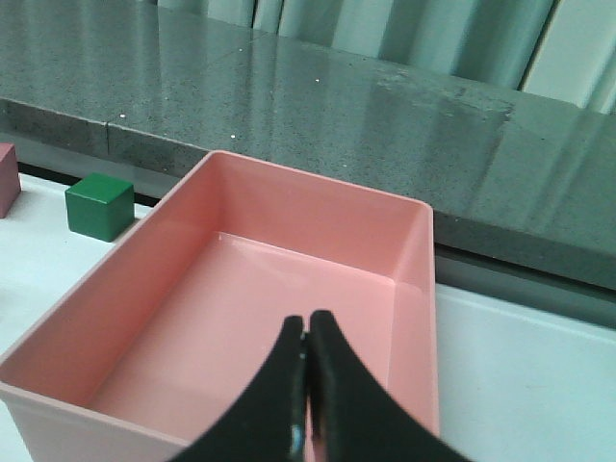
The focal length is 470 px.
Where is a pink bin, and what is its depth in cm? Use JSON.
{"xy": [136, 363], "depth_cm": 38.2}
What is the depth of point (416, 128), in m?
0.711
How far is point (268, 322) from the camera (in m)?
0.446
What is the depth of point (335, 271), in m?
0.529
